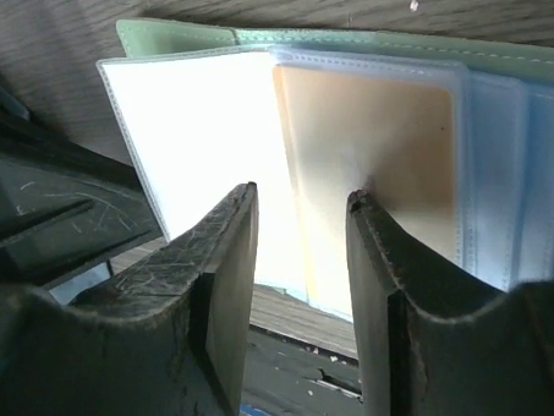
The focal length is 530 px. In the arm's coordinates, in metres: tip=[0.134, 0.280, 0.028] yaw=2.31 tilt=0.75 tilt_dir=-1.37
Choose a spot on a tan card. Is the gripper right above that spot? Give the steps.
Tan card: at (373, 148)
Spot straight below the gripper: (330, 179)
Offset right in the picture ≈ 0.013 m
Offset up in the picture ≈ 0.015 m
Picture right, in the arm's axes = (cos(yaw), sin(yaw)) = (cos(2.31), sin(2.31)) = (-0.674, 0.739)
Picture up, in the arm's axes = (-sin(yaw), cos(yaw)) = (-0.739, -0.674)
Move = offset right · picture right + offset up · picture up = 0.013 · (-0.674, 0.739) + 0.015 · (-0.739, -0.674) = (-0.020, -0.001) m
New position = tip + move = (0.134, 0.280) + (-0.020, -0.001) = (0.114, 0.279) m
Distance to move = √((-0.020)² + (-0.001)²) = 0.02002 m
Lined up (within 0.02 m)? 0.02002 ≥ 0.02, so no
